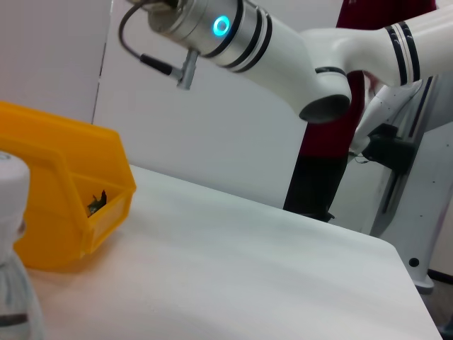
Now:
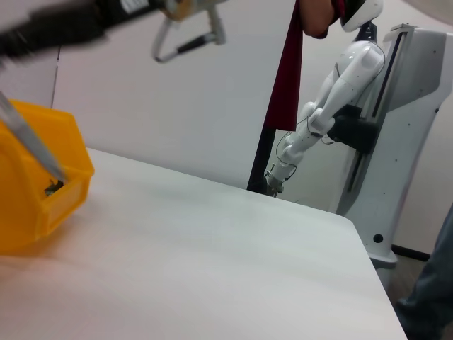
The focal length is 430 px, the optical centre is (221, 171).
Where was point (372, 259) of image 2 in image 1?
hidden
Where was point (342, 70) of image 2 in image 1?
[378, 89]
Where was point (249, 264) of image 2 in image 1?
[292, 289]
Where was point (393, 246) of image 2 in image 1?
[429, 271]
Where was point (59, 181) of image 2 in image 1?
[103, 197]
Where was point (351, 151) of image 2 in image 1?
[386, 171]
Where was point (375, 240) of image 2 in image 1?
[411, 264]
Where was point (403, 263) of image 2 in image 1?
[439, 289]
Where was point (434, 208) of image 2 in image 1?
out of view
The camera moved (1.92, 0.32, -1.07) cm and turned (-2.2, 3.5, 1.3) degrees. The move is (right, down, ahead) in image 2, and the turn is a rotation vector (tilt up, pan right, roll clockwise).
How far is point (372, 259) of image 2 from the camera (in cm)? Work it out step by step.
Same point in image 1: hidden, so can't triangulate
Estimated depth: about 200.4 cm
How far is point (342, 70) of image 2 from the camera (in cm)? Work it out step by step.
Same point in image 1: (378, 89)
Lens distortion: small
Without the rotation = (378, 89) rotated by (2.2, -3.5, -1.3) degrees = (348, 70)
Shift in x = 348 - 342 = 6 px, too small to triangulate
Estimated depth: about 188.0 cm
